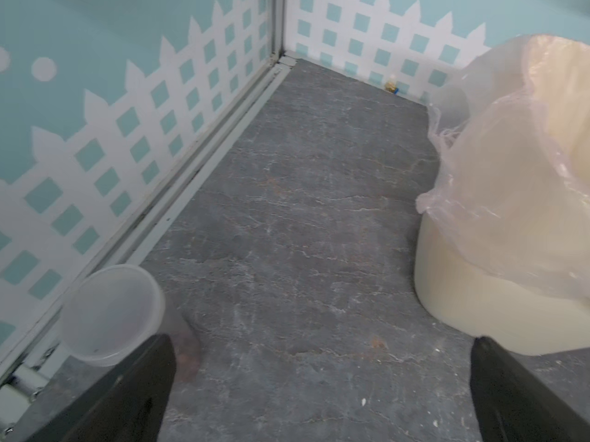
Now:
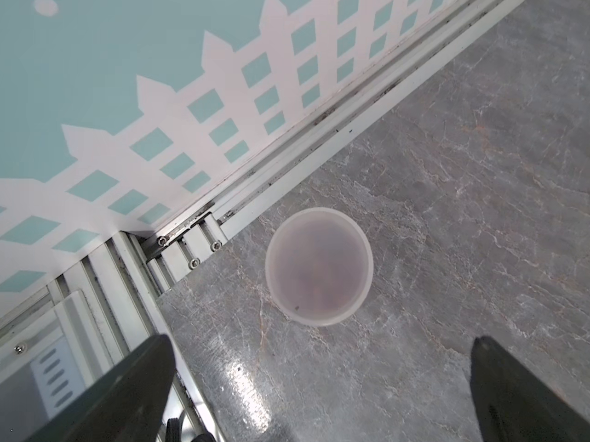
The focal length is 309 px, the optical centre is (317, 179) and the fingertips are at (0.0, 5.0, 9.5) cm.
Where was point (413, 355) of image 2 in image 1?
[269, 377]
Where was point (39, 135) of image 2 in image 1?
out of view
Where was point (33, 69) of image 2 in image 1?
out of view
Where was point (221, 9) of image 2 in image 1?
out of view
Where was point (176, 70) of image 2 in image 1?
out of view
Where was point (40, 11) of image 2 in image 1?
out of view
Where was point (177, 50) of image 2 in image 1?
out of view
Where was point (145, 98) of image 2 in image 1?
out of view
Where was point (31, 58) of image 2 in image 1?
out of view
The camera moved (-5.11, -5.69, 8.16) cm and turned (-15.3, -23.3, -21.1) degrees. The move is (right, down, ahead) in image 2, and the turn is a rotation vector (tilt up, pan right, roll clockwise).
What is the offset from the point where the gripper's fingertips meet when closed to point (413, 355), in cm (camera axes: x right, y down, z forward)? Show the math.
Same point in image 1: (269, 377)
Lens distortion: small
Without the rotation = (269, 377) rotated by (15.3, 23.3, 21.1) degrees = (346, 270)
Parallax in y = 270 - 355 = -85 px
Pixels from centre = 270 - 179 = 91 px
Depth = (focal length * move down - pixels from centre * move ahead) / parallax = (309 * (-5.69) - 91 * 8.16) / (-85) = (-1758.21 - 742.56) / (-85) = -2500.77 / (-85) = 29.4 cm
Right of the camera ≈ 9.1 cm
Down from the camera ≈ 15.7 cm
Offset = (right, down, depth) - fingertips = (9.1, 15.7, 29.4) - (0.0, 5.0, 9.5) = (9.1, 10.7, 19.9) cm
Between the fingers? no
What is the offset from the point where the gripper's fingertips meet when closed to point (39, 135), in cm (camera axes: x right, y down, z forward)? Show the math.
Same point in image 1: out of view, so can't triangulate
Estimated depth ≈ 21.4 cm
Right of the camera ≈ -19.4 cm
Down from the camera ≈ -2.9 cm
Offset = (right, down, depth) - fingertips = (-19.4, -2.9, 21.4) - (0.0, 5.0, 9.5) = (-19.4, -7.9, 11.9) cm
Between the fingers? no
